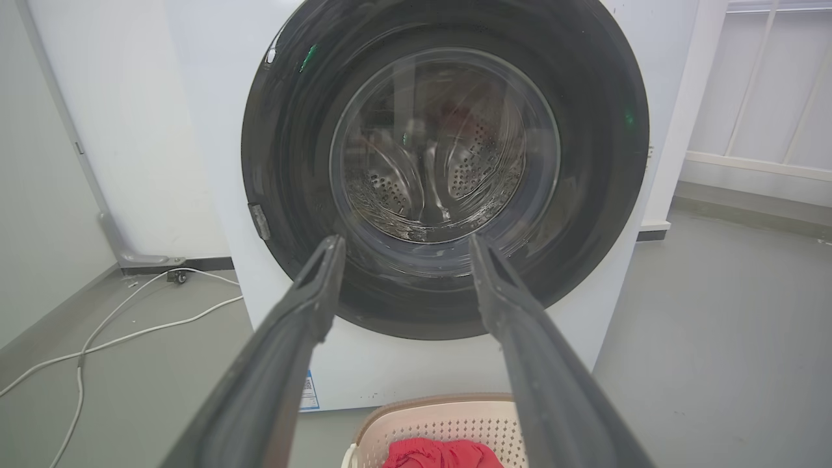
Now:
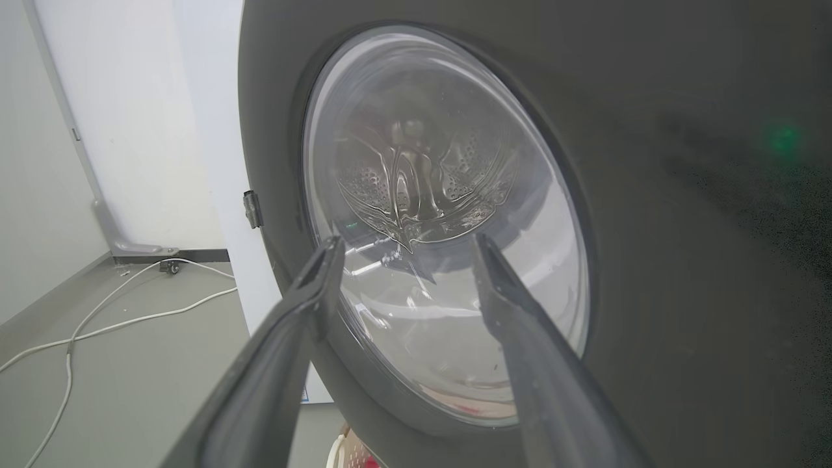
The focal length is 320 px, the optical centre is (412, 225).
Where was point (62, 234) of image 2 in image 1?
[69, 248]
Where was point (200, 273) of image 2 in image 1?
[207, 281]
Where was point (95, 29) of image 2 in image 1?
[94, 42]
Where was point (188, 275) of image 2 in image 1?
[195, 284]
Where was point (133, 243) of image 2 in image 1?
[140, 254]
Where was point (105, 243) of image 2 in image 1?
[112, 255]
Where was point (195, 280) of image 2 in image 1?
[202, 289]
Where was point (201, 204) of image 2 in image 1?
[206, 213]
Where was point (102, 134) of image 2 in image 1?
[105, 146]
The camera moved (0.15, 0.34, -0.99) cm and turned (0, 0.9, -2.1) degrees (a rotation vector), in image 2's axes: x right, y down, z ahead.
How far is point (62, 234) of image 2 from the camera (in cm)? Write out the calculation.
Match in image 1: (69, 248)
Lens distortion: too large to triangulate
Depth by eye ≈ 89.5 cm
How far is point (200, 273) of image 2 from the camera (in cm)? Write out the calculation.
Match in image 1: (207, 281)
Lens distortion: small
With the camera's turn undone = (207, 281) rotated by (0, -0.9, 2.1) degrees = (198, 274)
Disparity in x = 198 - 200 = -2 px, too small to triangulate
Depth by eye ≈ 107.8 cm
